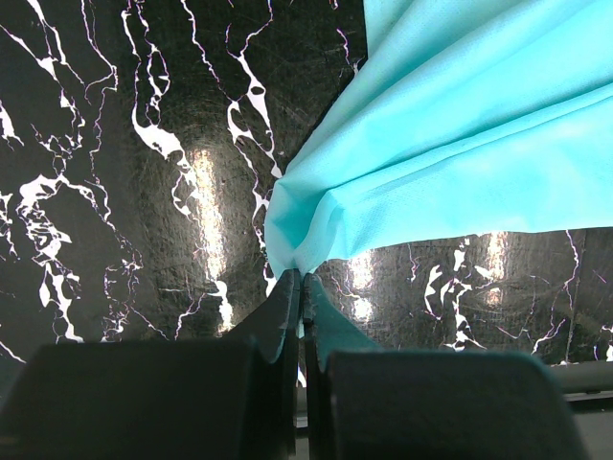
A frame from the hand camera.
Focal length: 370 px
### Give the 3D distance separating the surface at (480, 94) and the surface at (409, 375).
Close to 20.8 centimeters.

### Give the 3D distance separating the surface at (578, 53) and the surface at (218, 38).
Close to 20.0 centimeters.

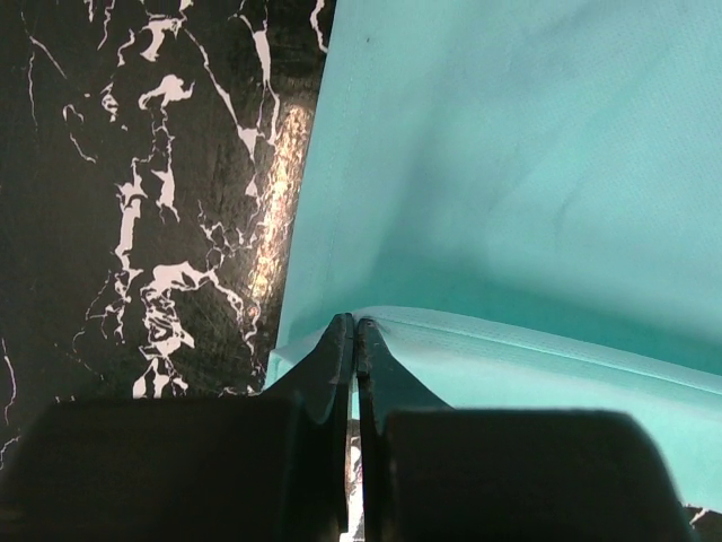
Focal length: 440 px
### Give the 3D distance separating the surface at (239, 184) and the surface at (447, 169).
Close to 8.4 centimeters.

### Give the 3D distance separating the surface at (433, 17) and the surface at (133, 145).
Close to 12.6 centimeters.

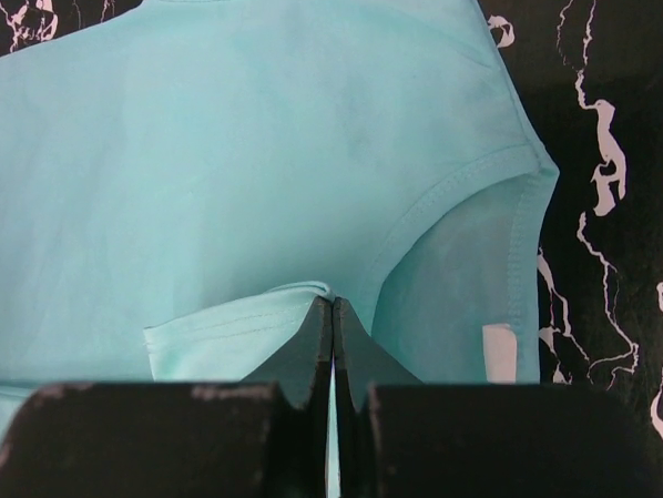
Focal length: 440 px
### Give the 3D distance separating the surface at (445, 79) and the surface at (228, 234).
Close to 15.2 centimeters.

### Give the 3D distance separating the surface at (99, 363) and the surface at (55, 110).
Close to 19.2 centimeters.

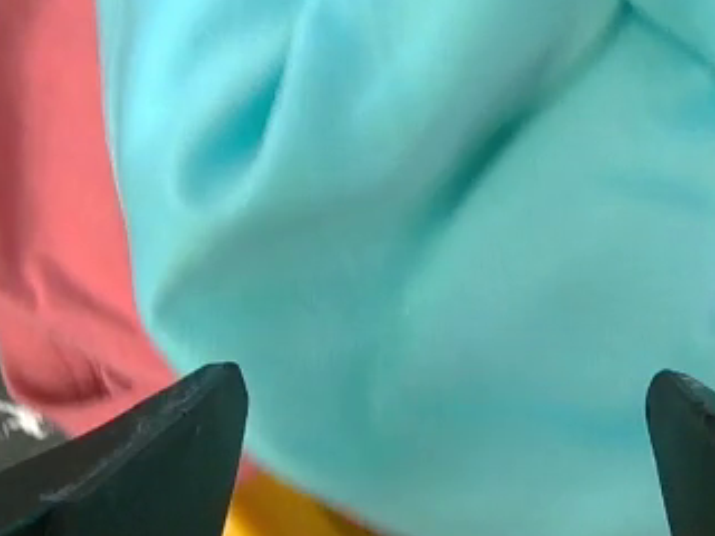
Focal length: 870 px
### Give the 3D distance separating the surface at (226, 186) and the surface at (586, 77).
Close to 8.4 centimeters.

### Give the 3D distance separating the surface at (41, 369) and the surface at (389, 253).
Close to 10.5 centimeters.

